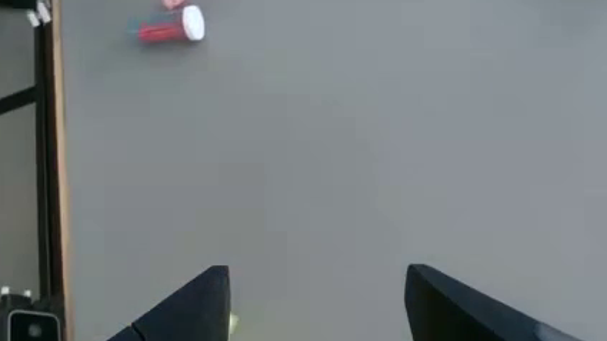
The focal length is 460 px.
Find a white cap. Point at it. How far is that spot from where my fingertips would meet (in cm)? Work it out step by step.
Where the fingertips would meet: at (326, 294), depth ≈ 10.9 cm
White cap: at (193, 19), depth ≈ 37.9 cm
Forward = object depth − fingertip depth = 37.9 − 10.9 = 27.0 cm
Right of the fingertips ≈ -8.3 cm
Down from the fingertips ≈ -18.0 cm
Distance = √(forward² + right² + down²) = √(27.0² + (-8.3)² + (-18.0)²) = 33.5 cm
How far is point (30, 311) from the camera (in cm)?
30.5
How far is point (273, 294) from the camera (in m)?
0.307
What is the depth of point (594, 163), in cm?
28.4
